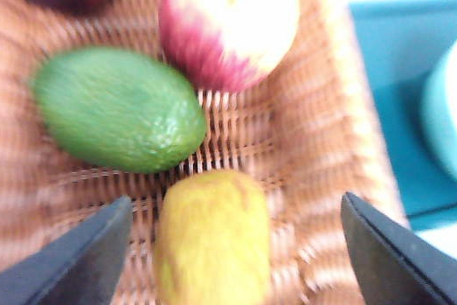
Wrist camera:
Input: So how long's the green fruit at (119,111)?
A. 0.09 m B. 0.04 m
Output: A
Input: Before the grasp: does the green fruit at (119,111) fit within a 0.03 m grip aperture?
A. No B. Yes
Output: A
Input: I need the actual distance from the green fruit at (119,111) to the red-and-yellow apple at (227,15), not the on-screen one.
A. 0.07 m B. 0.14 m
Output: A
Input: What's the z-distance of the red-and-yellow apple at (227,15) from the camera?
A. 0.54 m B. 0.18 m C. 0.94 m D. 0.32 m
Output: B
